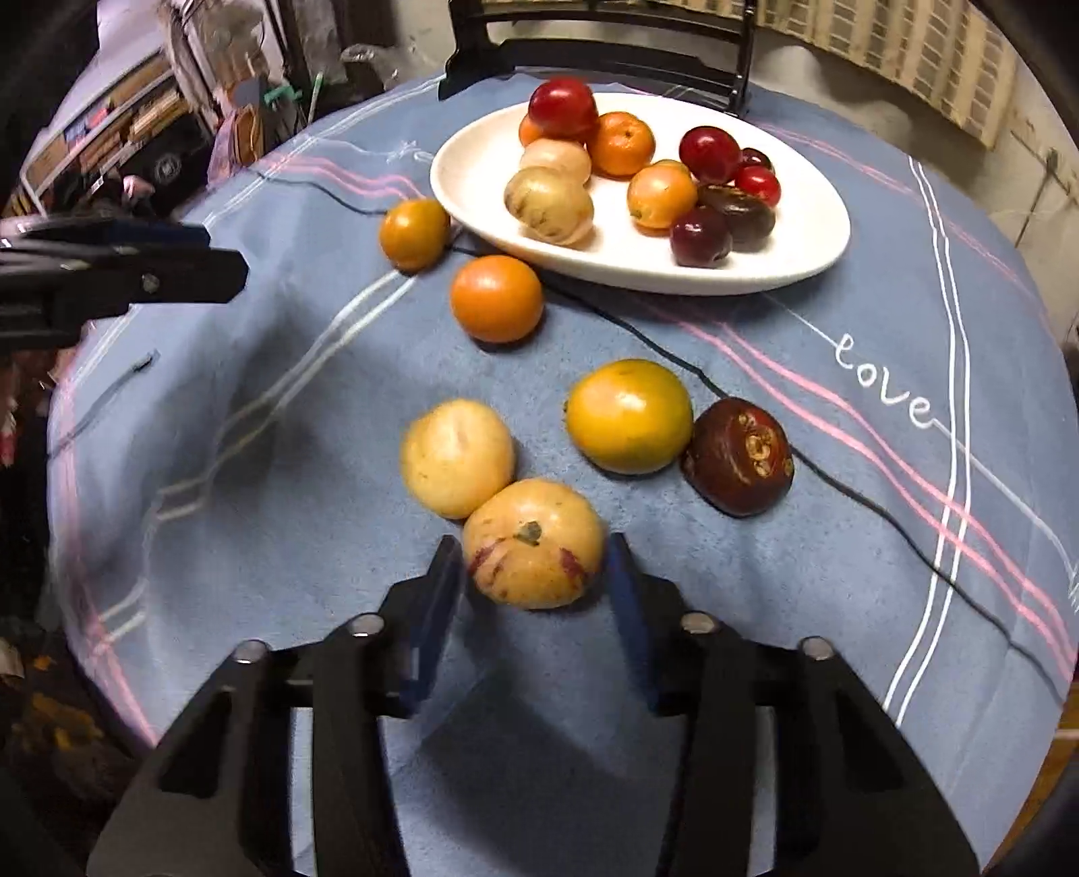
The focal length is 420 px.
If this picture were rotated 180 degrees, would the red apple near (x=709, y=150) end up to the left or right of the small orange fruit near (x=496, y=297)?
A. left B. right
A
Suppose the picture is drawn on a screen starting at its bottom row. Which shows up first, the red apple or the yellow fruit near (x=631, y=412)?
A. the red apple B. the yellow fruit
B
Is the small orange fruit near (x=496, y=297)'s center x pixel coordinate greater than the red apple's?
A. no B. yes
A
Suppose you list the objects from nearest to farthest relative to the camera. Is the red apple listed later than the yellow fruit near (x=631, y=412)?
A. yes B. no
A
